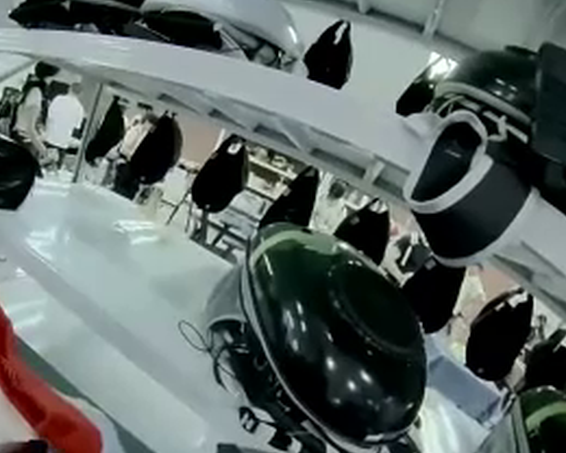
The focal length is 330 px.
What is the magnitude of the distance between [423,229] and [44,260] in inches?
24.35

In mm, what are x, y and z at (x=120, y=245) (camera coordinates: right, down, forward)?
(-404, 39, 776)

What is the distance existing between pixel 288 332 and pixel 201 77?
0.363 metres

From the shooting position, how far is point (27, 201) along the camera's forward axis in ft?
2.441

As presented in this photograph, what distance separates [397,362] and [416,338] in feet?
0.219

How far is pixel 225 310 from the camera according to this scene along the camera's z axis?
1.771 feet

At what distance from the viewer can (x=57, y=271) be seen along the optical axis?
517 millimetres

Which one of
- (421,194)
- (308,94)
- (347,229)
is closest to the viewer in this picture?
(421,194)

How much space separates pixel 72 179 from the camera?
1158mm

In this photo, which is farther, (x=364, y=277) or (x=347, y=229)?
(x=347, y=229)

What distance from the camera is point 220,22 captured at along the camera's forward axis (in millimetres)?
521

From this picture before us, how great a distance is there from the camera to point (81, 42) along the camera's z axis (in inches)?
18.19

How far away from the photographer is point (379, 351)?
0.452m

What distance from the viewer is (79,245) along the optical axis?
0.660 metres

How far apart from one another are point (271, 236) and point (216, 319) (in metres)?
0.181

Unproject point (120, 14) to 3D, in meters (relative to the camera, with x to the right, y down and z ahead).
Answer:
(-0.298, -0.472, 0.610)

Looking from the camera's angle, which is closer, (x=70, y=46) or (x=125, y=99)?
(x=70, y=46)

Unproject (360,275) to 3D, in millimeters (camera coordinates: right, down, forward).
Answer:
(122, 73, 547)

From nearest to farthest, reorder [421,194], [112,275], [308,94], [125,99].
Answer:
1. [421,194]
2. [308,94]
3. [112,275]
4. [125,99]

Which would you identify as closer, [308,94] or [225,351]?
[308,94]

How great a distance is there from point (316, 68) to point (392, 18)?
0.256m

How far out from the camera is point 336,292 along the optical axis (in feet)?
1.640

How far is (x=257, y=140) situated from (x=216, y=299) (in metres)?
0.588
